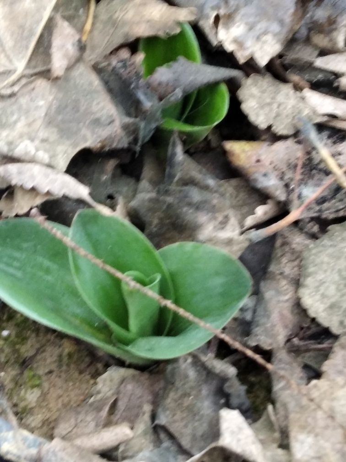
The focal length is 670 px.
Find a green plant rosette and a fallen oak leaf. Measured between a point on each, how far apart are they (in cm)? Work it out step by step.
Green plant rosette: pixel (192, 104), depth ~ 35.0 cm
Fallen oak leaf: pixel (274, 104), depth ~ 33.7 cm
Gap in the image plane ~ 4.1 cm
Depth gap = 35.0 - 33.7 = 1.3 cm
Distance = sqrt(gap in the image plane**2 + depth gap**2) = sqrt(4.1**2 + 1.3**2) = 4.3 cm
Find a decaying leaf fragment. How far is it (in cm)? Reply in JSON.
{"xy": [188, 76], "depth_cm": 32.9}
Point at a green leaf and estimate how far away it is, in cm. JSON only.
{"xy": [119, 257], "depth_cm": 29.8}
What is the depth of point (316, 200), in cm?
32.1
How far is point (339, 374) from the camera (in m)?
0.292
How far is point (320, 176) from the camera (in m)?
0.324
